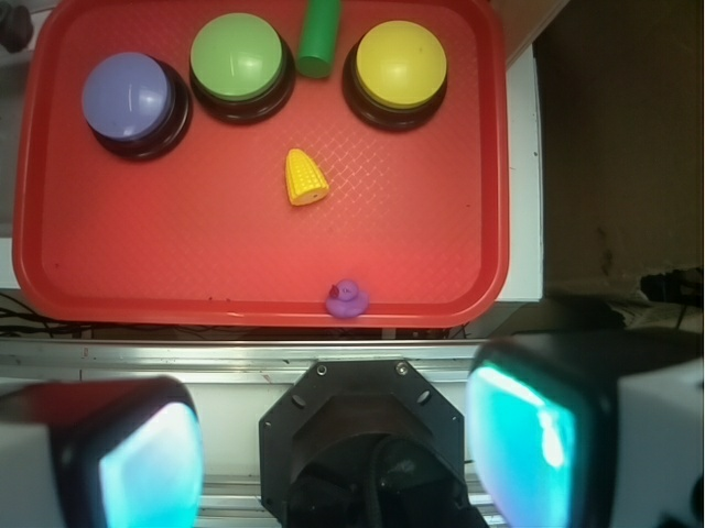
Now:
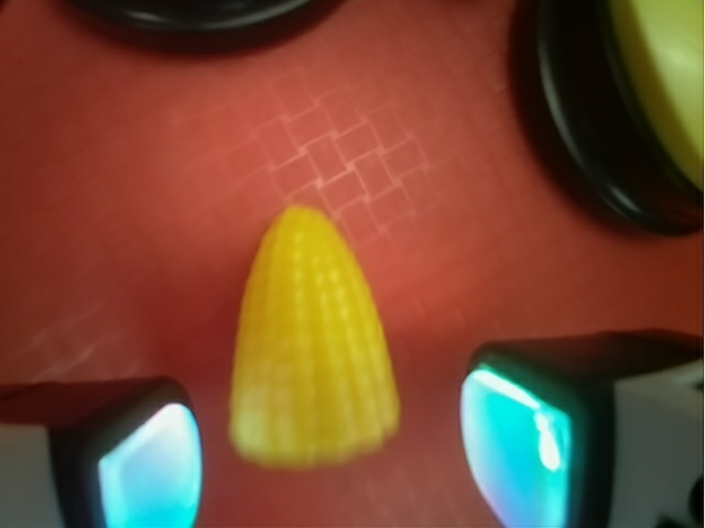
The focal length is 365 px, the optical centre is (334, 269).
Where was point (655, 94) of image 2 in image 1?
[370, 91]
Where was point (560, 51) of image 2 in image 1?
[351, 88]
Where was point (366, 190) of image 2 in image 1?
[311, 143]
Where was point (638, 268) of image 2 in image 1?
[409, 141]
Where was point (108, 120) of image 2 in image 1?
[239, 145]
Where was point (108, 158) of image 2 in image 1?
[242, 154]
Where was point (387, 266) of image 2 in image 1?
[322, 162]
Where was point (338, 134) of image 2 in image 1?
[299, 131]
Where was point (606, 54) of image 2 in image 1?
[358, 86]
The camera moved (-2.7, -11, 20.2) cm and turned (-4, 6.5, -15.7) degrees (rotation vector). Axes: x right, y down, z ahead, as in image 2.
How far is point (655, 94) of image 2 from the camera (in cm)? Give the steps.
In image 1: (370, 91)
Lens distortion: too large to triangulate
Estimated depth ≈ 6.3 cm
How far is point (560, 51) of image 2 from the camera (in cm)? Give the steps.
In image 1: (351, 88)
Lens distortion: too large to triangulate
Estimated depth ≈ 7.6 cm
